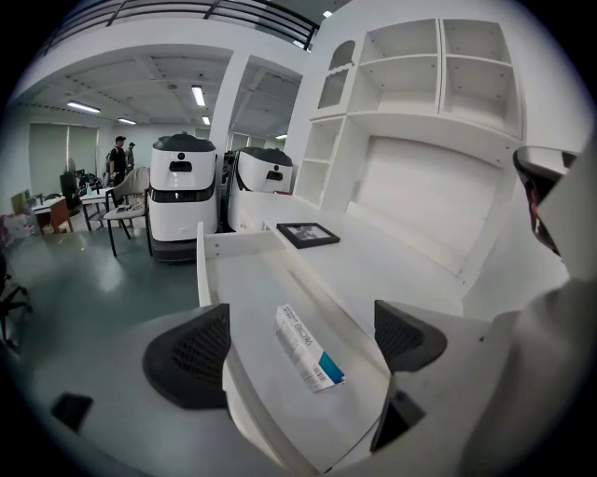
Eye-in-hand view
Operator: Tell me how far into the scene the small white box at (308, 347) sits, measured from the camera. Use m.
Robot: I'd estimate 0.157 meters.
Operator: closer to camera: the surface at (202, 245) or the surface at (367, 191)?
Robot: It looks like the surface at (202, 245) is nearer.
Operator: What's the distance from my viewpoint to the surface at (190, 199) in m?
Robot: 0.907 meters.
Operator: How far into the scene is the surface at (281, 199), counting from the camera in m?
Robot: I'd estimate 0.758 meters.
